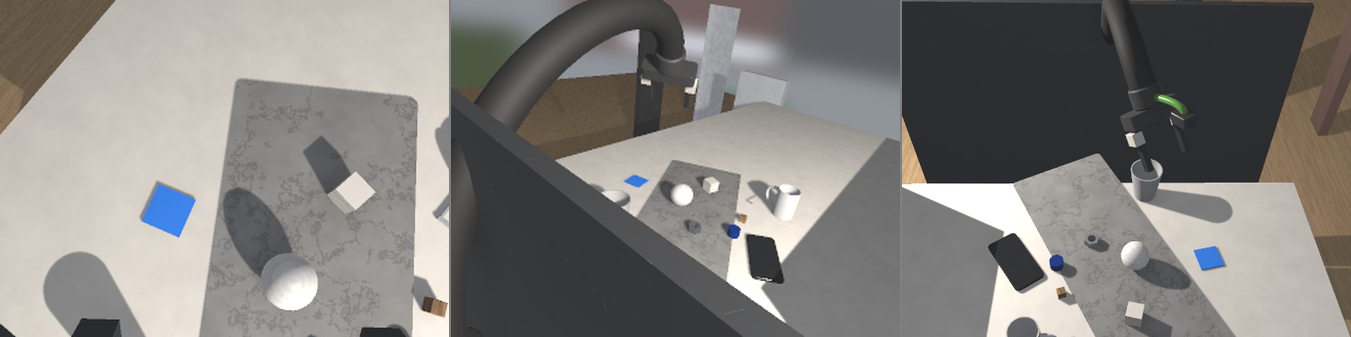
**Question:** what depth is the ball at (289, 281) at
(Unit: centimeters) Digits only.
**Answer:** 32.8

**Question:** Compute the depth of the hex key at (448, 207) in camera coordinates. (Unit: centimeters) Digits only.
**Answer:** 41.4

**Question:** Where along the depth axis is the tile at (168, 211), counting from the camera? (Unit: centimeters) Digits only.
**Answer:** 41.8

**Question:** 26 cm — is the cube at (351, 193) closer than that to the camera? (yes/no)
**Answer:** no

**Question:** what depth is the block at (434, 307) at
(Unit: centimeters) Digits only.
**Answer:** 36.4

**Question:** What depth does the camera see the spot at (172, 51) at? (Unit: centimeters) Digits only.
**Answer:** 49.6

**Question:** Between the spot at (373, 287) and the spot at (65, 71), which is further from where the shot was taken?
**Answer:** spot at (65, 71)

